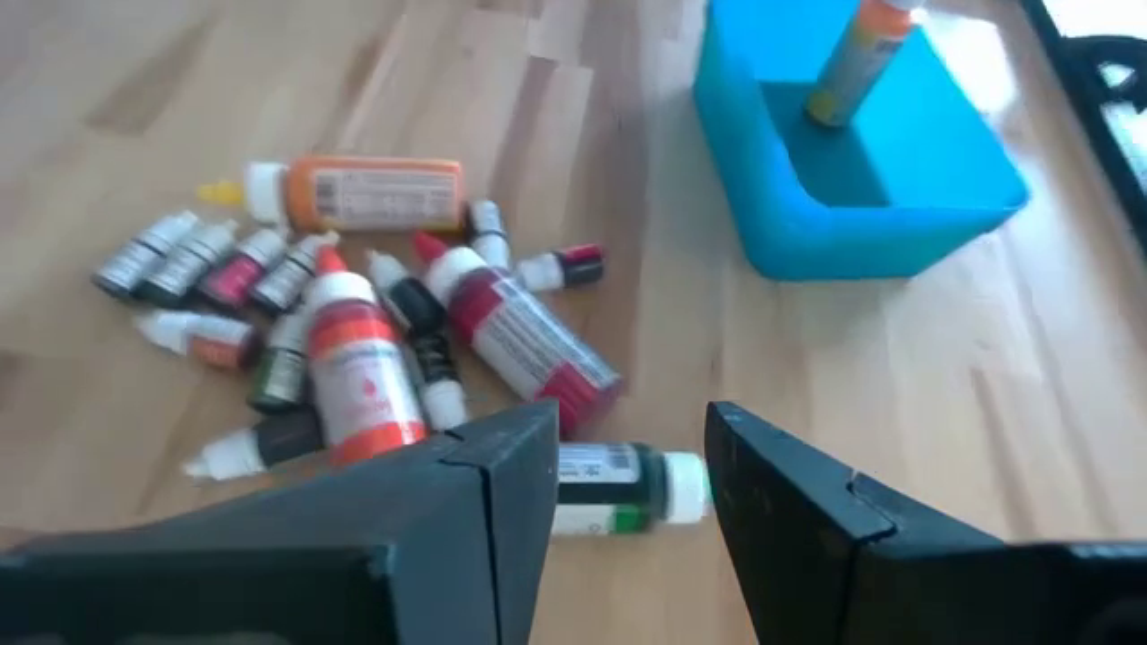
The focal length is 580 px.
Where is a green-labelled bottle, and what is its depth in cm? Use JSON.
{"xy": [619, 484], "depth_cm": 21.2}
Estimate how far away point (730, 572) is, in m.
0.235
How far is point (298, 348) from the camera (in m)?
0.238
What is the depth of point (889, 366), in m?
0.299
